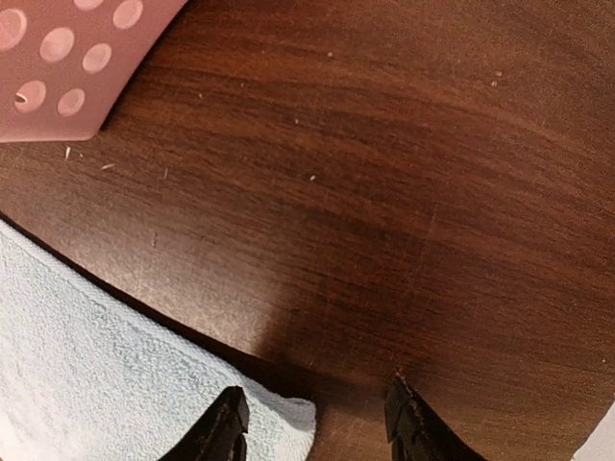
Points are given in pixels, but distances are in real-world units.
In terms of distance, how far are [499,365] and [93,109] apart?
0.154 m

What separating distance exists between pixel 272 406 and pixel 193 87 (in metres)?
0.107

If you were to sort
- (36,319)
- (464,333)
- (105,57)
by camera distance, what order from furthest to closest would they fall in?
(36,319), (464,333), (105,57)

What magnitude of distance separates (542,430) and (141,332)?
16.3cm

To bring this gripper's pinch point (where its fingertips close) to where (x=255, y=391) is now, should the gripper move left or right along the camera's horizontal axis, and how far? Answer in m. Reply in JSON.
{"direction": "left", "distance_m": 0.021}

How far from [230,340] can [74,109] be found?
8.7 centimetres

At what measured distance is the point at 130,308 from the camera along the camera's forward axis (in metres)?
0.104

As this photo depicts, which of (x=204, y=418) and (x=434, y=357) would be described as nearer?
(x=204, y=418)

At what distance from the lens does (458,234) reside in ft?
0.281

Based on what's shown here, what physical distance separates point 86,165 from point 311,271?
0.294 ft

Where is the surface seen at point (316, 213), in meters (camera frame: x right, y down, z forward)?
(0.001, -0.004, 0.090)

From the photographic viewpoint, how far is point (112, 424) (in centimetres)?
11.8

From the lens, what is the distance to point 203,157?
0.301 ft

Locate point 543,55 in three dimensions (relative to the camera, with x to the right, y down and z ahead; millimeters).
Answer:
(71, -53, 73)

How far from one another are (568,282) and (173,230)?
0.424 ft

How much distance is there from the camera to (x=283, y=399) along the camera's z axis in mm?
101

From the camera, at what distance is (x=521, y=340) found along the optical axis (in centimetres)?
8.8

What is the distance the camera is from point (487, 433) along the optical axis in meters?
0.095

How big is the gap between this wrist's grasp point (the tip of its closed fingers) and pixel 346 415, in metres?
0.016

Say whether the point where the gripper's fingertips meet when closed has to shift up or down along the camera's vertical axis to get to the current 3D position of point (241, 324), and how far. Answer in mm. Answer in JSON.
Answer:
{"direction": "up", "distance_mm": 24}

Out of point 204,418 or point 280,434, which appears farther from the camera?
point 280,434

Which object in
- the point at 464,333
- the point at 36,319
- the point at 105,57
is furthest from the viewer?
the point at 36,319

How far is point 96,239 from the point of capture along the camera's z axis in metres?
0.102

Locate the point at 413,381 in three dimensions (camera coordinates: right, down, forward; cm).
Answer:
(3.3, 5.0, 9.5)

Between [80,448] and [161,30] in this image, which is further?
[80,448]

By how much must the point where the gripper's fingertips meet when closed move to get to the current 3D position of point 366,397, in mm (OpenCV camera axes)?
(16, 1, 5)

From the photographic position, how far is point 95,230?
10.1cm
